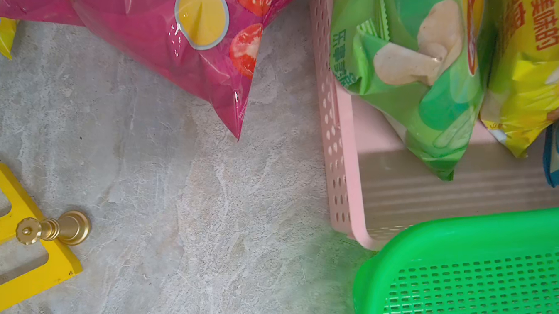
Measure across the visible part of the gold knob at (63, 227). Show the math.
Physical span ≈ 5.9 cm
Edges: (17, 227), (90, 227)
Apparent span = 90 - 17 = 73 px
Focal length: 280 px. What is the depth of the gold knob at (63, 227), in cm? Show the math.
Distance = focal length · physical span / apparent span = 280 · 5.9 / 73 = 22.6 cm
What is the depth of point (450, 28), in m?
0.151
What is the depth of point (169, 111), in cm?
28.0
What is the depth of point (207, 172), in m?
0.277
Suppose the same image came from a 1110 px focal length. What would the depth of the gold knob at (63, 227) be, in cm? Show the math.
Distance = focal length · physical span / apparent span = 1110 · 5.9 / 73 = 89.7 cm
